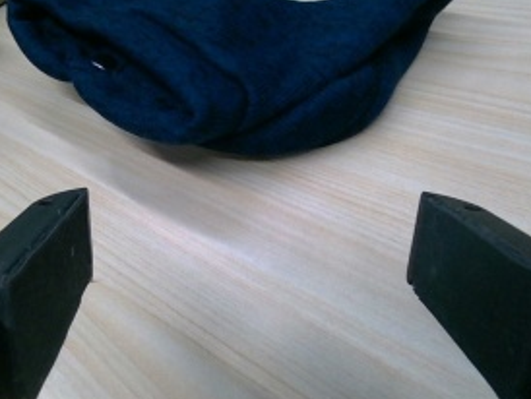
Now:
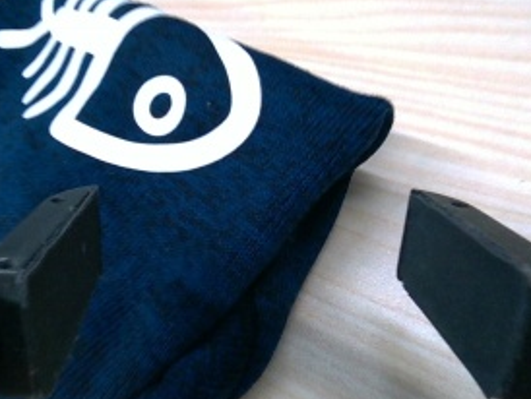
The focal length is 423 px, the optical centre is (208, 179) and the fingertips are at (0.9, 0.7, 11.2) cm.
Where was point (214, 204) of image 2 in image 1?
[351, 8]
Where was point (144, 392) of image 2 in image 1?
[311, 96]
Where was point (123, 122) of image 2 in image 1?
out of view
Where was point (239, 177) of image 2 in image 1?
out of view
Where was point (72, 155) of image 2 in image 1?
out of view
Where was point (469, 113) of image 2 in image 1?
[508, 2]
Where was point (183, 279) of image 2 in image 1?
[335, 41]
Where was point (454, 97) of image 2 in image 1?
out of view
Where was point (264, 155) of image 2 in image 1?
out of view
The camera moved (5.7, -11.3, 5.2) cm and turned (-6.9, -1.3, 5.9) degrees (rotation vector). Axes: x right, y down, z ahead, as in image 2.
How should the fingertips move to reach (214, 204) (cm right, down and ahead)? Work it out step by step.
Match in image 1: (351, 8)
Lens distortion: small
Corrected for the turn = (351, 8) rotated by (6.9, 1.3, -5.9) degrees = (349, -72)
Disparity in y = -72 - 204 = -276 px
Pixels from centre = -72 - 179 = -251 px
Depth = (focal length · move down - pixels from centre · move ahead) / disparity = (423 · (-11.3) - (-251) · 5.2) / (-276) = (-4779.9 - (-1305.2)) / (-276) = -3474.7 / (-276) = 12.6 cm
Right of the camera = (x - centre x) · depth / focal length = (214 - 208) · 12.6 / 423 = 0.2 cm
Down from the camera = (y - centre y) · depth / focal length = (204 - 179) · 12.6 / 423 = 0.7 cm
From the fingertips = (right, down, depth) - fingertips = (0.2, 0.7, 12.6) - (0.9, 0.7, 11.2) = (-0.7, 0.0, 1.4) cm
Between the fingers? maybe
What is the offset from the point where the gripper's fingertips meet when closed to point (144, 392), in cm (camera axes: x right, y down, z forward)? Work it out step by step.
Match in image 1: (311, 96)
Lens distortion: small
Corrected for the turn = (311, 96) rotated by (6.9, 1.3, -5.9) degrees = (313, 30)
Disparity in y = 30 - 392 = -362 px
Pixels from centre = 30 - 179 = -149 px
Depth = (focal length · move down - pixels from centre · move ahead) / disparity = (423 · (-11.3) - (-149) · 5.2) / (-362) = (-4779.9 - (-774.8)) / (-362) = -4005.1 / (-362) = 11.1 cm
Right of the camera = (x - centre x) · depth / focal length = (144 - 208) · 11.1 / 423 = -1.7 cm
Down from the camera = (y - centre y) · depth / focal length = (392 - 179) · 11.1 / 423 = 5.6 cm
From the fingertips = (right, down, depth) - fingertips = (-1.7, 5.6, 11.1) - (0.9, 0.7, 11.2) = (-2.6, 4.9, -0.1) cm
Between the fingers? no
